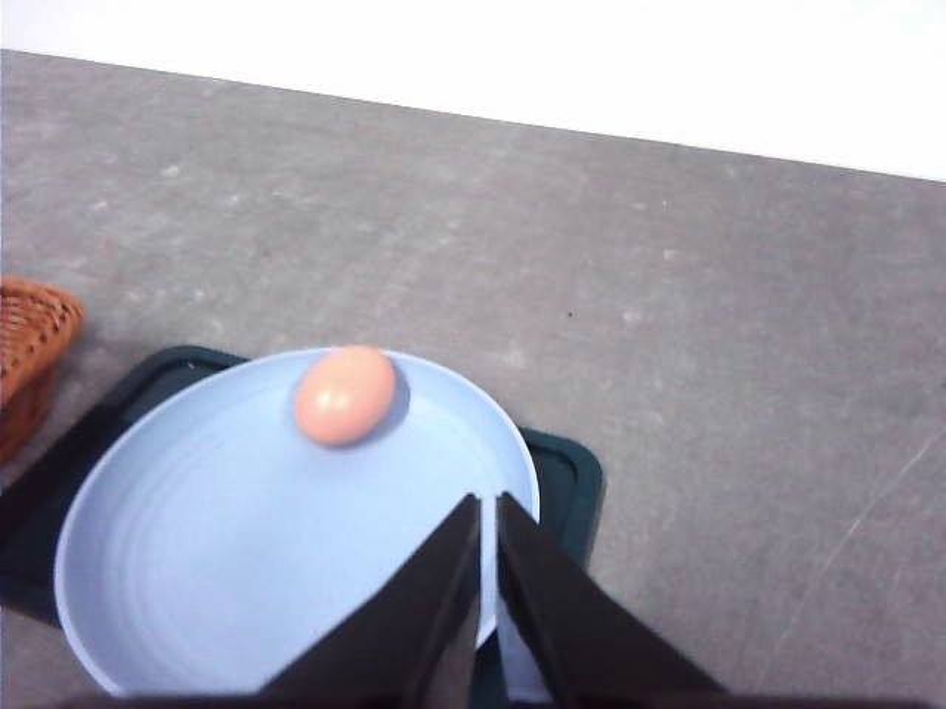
Given the black tray at column 34, row 502, is the pinkish-brown egg left or right of it in the image?
Options: right | left
Answer: right
The pinkish-brown egg narrower than 0.1 metres?
Options: No | Yes
Answer: Yes
Keeping the basket at column 40, row 318 where it is, which way must the light blue plate at column 225, row 538 be moved to reach it, right or left?
Options: right | left
Answer: left
In this photo, which way must the light blue plate at column 225, row 538 travel vertically to reach the pinkish-brown egg: up or down?
Options: down | up
Answer: up
